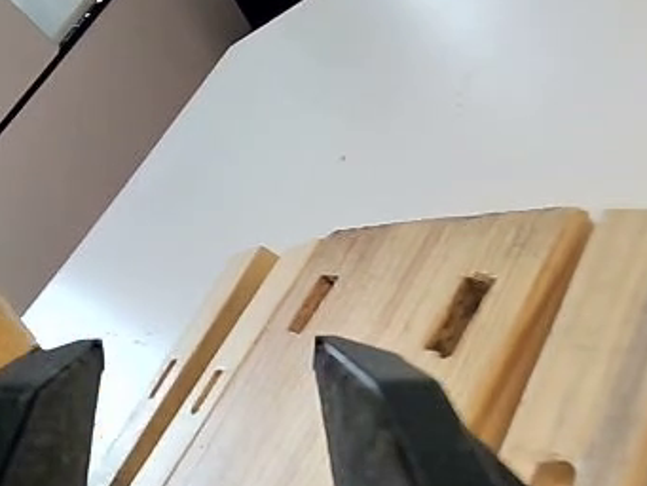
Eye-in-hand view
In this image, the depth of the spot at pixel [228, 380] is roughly 29cm.
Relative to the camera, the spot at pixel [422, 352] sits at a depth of 22cm.
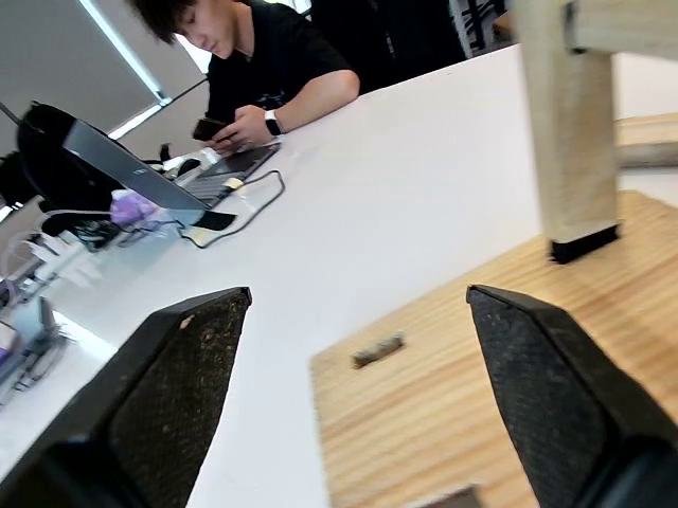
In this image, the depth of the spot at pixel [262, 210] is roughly 52cm.
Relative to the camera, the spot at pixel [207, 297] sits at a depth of 8cm.
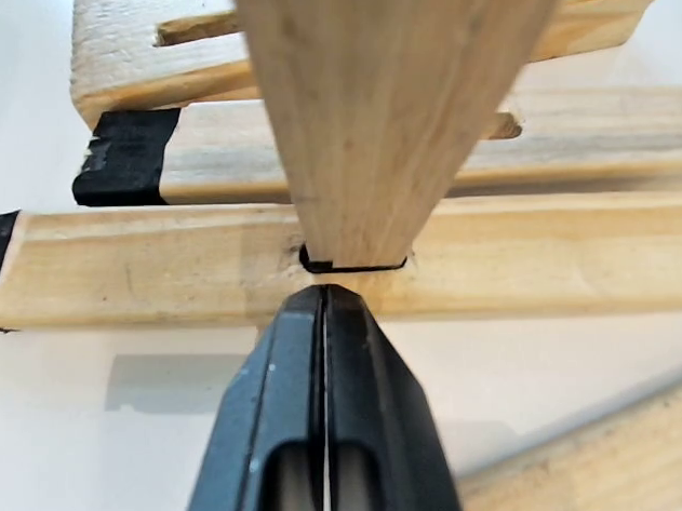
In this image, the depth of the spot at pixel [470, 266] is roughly 10cm.
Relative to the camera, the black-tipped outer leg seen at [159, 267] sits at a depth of 10cm.
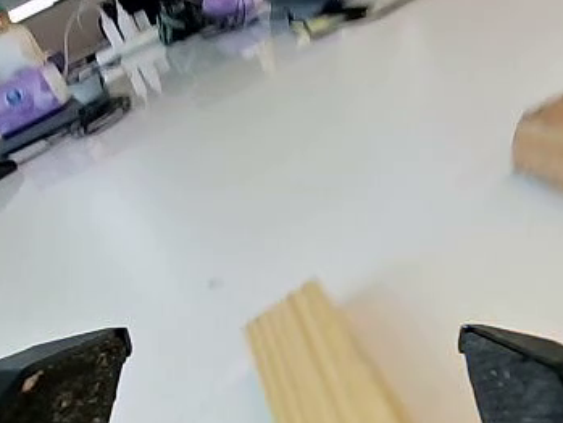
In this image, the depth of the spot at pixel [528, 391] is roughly 7cm.
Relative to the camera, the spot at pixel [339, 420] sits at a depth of 13cm.
